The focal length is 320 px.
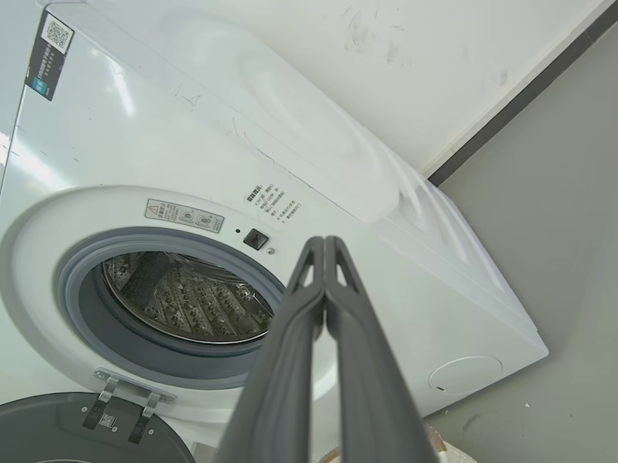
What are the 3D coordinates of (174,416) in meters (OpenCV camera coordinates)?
(-0.251, 0.345, 0.593)

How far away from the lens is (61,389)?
54.2cm

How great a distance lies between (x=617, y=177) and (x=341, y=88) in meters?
0.624

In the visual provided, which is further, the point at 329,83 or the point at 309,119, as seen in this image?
the point at 329,83

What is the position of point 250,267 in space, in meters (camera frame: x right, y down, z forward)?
(-0.072, 0.044, 0.393)

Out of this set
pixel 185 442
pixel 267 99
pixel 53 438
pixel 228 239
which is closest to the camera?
pixel 228 239

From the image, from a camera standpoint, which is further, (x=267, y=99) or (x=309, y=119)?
(x=309, y=119)

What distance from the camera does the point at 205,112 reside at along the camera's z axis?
0.274 meters

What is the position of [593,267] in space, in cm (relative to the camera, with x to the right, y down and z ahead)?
(46.1, 5.9, 48.3)

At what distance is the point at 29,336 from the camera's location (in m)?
0.479

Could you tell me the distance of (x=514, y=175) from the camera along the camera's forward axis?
730 millimetres

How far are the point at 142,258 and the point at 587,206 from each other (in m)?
0.948

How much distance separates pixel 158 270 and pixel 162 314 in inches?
4.63

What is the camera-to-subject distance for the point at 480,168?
2.766ft

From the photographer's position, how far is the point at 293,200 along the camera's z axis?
313mm

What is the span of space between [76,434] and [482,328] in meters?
0.622

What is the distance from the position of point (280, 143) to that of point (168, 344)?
1.515 feet

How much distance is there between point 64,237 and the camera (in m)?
0.374

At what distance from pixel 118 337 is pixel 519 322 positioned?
2.097 ft

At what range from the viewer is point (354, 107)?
85.8 centimetres

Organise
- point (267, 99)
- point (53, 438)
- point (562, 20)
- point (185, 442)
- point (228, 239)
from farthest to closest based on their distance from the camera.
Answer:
1. point (562, 20)
2. point (185, 442)
3. point (53, 438)
4. point (267, 99)
5. point (228, 239)

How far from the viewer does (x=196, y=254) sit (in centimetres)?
38.1

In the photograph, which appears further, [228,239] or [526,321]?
[526,321]
